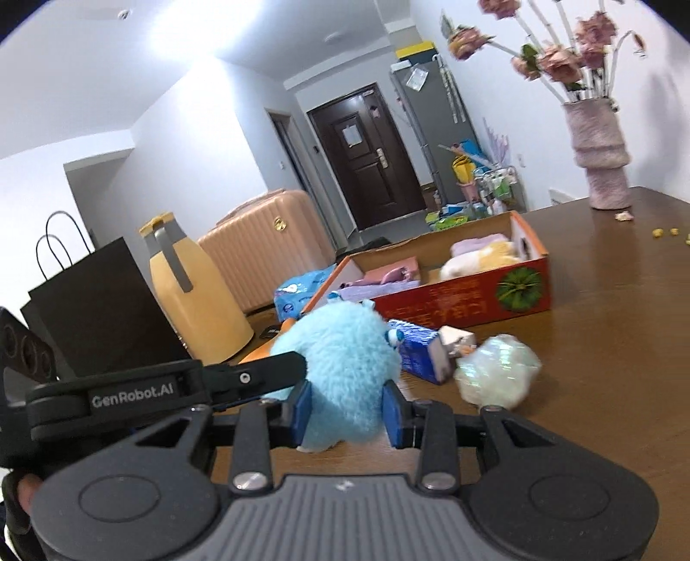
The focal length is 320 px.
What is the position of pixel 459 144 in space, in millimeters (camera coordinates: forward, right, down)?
(2561, 1046, -1556)

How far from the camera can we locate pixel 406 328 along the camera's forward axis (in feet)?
1.090

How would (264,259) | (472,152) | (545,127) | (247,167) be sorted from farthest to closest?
(247,167) → (472,152) → (545,127) → (264,259)

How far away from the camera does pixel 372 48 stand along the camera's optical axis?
132.87 inches

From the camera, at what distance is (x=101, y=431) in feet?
0.277

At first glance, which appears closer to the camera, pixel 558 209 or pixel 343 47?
pixel 558 209

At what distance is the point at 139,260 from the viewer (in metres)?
3.449

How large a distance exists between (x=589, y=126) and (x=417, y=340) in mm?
579

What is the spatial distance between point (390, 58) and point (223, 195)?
10.565 feet

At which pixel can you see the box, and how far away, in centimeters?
(466, 302), 36.3 centimeters

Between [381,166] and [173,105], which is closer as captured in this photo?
[173,105]

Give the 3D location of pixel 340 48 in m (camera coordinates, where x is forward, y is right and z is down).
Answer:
(3.275, -0.085, -3.576)

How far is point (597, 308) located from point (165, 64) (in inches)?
132.84

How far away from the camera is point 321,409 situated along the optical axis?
14.4 centimetres

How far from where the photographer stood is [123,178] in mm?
2968

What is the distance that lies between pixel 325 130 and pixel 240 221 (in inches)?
177.12

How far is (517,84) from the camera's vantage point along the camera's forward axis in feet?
3.638

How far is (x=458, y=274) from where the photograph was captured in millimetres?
437

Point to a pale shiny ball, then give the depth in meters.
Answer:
(496,376), 0.225 meters

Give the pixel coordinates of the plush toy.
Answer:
(341,358)
